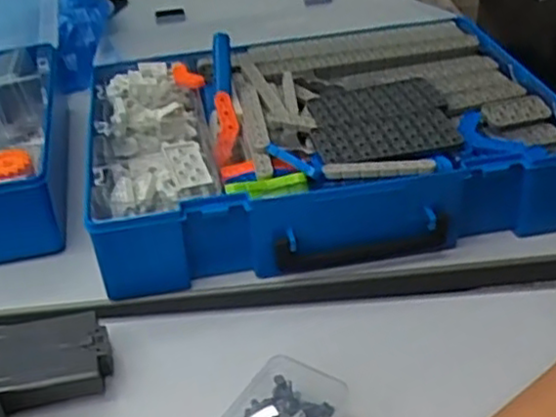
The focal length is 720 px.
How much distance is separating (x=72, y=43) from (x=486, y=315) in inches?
19.86

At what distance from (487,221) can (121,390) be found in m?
0.28

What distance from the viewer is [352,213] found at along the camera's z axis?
481 mm

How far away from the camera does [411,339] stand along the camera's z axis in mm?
459

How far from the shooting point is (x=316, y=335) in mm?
453

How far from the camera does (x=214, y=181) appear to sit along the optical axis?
19.26 inches

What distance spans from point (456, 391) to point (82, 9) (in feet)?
1.91

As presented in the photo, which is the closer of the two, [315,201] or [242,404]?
[242,404]

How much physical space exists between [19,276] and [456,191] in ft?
1.07

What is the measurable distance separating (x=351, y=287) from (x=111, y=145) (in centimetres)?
22.3

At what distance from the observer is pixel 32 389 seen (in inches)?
15.94

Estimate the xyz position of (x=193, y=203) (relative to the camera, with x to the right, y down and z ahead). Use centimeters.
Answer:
(-5.5, -0.3, 46.4)

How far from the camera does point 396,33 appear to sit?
67.4 centimetres

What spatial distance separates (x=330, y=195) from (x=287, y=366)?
122mm

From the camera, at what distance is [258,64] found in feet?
2.08

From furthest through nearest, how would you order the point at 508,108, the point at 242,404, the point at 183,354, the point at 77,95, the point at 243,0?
the point at 243,0, the point at 77,95, the point at 508,108, the point at 183,354, the point at 242,404

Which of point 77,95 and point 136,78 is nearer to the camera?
point 136,78

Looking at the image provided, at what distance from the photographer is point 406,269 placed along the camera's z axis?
0.51 meters

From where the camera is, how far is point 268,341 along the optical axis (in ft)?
1.48

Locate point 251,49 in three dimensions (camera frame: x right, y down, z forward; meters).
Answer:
(-0.024, -0.146, 0.658)

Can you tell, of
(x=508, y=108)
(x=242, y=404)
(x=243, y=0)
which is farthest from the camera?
(x=243, y=0)

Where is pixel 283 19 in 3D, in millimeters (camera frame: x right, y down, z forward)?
(7, -240, 910)
